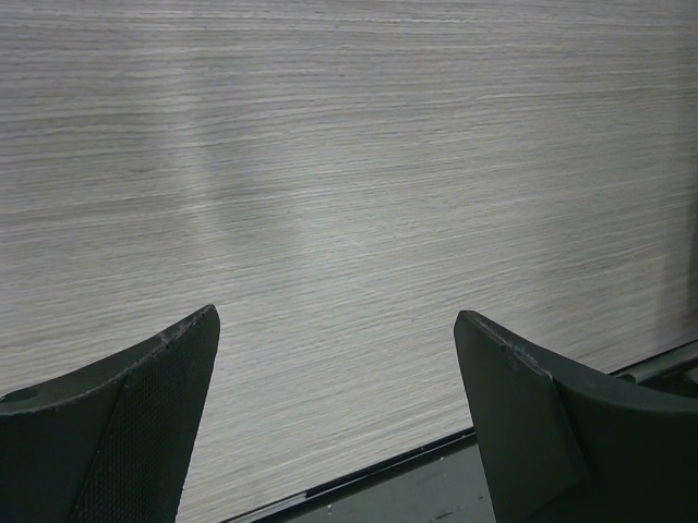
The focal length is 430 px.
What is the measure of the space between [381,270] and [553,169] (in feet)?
0.592

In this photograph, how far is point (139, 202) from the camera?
242mm

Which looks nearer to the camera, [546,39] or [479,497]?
[546,39]

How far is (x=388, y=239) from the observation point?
0.312m

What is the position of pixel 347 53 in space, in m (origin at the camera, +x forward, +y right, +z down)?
(0.273, -0.002, -0.135)

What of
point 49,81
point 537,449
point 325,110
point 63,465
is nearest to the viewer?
point 63,465

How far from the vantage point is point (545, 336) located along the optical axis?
40.0 cm

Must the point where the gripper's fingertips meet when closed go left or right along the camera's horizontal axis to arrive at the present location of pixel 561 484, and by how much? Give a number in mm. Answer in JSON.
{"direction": "right", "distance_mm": 43}

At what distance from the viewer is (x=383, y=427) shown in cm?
34.5

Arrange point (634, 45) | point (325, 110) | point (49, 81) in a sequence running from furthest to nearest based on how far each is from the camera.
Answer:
point (634, 45) > point (325, 110) > point (49, 81)

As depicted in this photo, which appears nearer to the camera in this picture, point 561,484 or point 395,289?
point 561,484

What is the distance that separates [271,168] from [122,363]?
19.3 cm

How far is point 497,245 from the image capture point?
1.166 feet

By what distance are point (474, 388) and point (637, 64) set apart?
39.8cm

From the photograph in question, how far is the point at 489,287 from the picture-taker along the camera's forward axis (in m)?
0.360

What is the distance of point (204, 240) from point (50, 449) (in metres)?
0.208

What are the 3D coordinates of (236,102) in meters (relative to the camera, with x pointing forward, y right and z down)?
(0.253, -0.068, -0.095)

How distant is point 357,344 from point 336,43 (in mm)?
207

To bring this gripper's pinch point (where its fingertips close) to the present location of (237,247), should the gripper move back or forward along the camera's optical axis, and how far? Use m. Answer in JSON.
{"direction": "forward", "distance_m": 0.120}

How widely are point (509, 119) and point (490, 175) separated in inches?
1.84

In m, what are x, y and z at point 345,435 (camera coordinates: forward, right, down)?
(0.331, -0.004, 0.133)

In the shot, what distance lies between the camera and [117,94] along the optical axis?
0.228 meters

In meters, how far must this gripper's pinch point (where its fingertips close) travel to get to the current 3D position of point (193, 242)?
0.146

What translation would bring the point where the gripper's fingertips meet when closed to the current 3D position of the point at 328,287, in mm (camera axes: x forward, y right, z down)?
(152, -12, -2)

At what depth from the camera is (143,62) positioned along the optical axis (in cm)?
23.0

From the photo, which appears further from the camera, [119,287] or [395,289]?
[395,289]

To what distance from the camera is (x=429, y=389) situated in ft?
1.167
